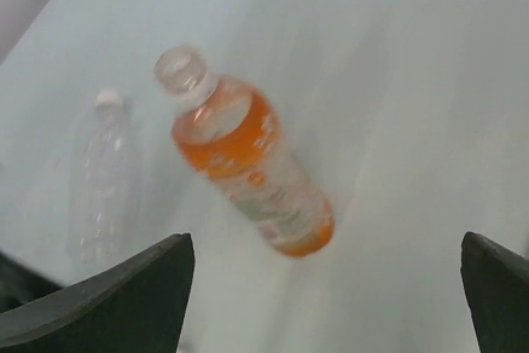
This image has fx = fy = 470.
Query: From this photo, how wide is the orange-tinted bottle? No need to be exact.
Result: 6 cm.
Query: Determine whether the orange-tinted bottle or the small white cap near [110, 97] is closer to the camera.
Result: The orange-tinted bottle.
